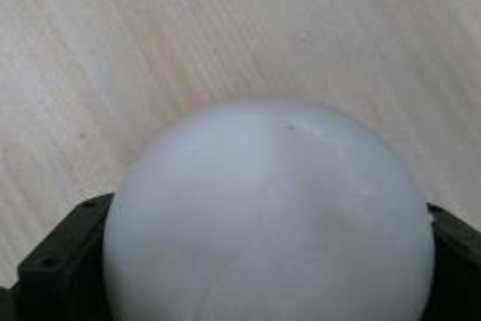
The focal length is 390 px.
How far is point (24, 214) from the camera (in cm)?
12.9
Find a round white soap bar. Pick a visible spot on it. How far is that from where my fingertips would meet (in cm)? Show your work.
Where the fingertips would meet: at (247, 218), depth ≈ 11.2 cm
Round white soap bar: at (268, 244), depth ≈ 6.6 cm
Ahead = object depth − fingertip depth = 6.6 − 11.2 = -4.6 cm
Right of the fingertips ≈ 0.0 cm
Down from the fingertips ≈ 0.1 cm
Distance = √(ahead² + right² + down²) = √((-4.6)² + 0.0² + 0.1²) = 4.6 cm
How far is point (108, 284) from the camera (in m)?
0.076
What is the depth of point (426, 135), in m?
0.125
